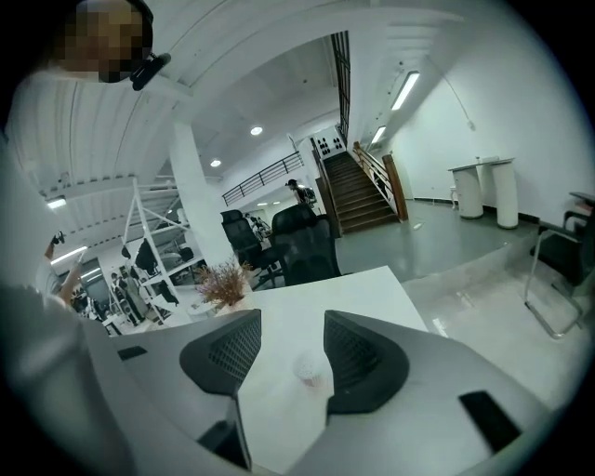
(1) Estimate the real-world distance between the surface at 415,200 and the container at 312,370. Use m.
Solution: 4.76 m
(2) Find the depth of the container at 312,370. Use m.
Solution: 0.23 m
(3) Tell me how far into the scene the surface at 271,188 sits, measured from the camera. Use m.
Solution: 6.16 m
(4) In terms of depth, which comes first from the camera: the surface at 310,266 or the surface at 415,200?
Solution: the surface at 310,266
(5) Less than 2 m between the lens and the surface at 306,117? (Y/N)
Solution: N
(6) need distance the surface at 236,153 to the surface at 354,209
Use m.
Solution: 6.36 m
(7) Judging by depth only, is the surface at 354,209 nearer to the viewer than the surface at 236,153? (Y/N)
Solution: Y
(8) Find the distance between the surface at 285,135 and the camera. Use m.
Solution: 5.74 m
